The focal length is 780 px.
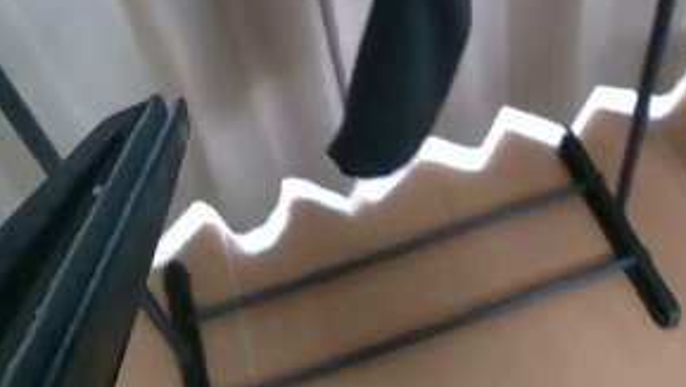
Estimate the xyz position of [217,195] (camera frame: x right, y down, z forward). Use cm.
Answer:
(-20.8, 0.2, 132.8)

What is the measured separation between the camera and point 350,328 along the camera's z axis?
132.5cm

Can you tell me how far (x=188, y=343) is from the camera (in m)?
1.333

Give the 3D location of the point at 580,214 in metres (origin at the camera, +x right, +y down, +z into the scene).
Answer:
(0.434, 0.039, 1.383)

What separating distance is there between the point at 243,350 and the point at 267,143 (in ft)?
1.149

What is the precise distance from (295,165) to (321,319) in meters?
0.272

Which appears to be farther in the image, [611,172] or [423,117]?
[611,172]

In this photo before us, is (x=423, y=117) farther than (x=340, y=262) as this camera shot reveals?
No

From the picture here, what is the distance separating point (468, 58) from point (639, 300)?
49.8cm

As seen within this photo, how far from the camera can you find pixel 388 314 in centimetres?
132.7

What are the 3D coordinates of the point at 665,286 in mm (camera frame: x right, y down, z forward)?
(538, 155, 1252)

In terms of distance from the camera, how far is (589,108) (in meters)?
1.486

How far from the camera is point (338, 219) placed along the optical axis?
1.454m

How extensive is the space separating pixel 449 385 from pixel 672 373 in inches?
13.89

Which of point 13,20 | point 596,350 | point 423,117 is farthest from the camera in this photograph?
point 596,350

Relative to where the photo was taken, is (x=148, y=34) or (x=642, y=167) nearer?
(x=148, y=34)

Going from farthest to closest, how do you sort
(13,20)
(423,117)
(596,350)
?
(596,350) > (13,20) > (423,117)

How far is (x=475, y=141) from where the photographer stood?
4.766 ft

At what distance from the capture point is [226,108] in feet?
3.929

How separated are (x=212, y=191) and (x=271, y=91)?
0.215 metres

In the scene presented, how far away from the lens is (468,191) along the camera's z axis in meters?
1.444

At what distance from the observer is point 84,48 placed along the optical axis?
1043 millimetres

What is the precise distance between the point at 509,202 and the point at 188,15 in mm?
683
